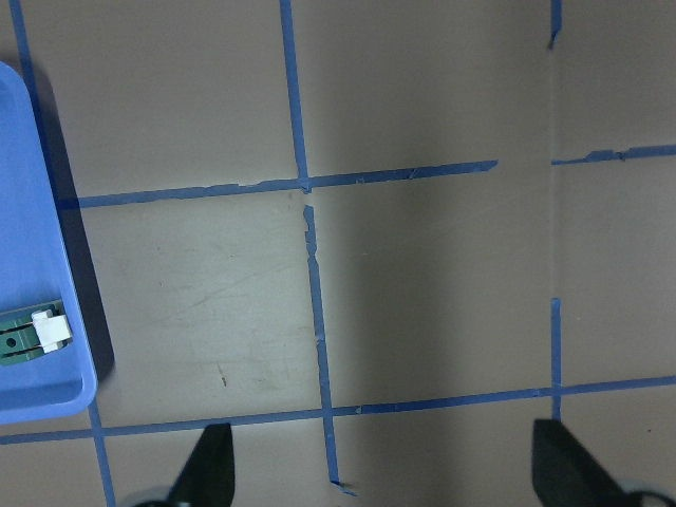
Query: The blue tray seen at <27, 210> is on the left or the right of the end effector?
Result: Left
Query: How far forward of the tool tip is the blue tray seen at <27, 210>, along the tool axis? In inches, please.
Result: 12.4 inches
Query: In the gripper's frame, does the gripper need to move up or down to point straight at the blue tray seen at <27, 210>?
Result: Up
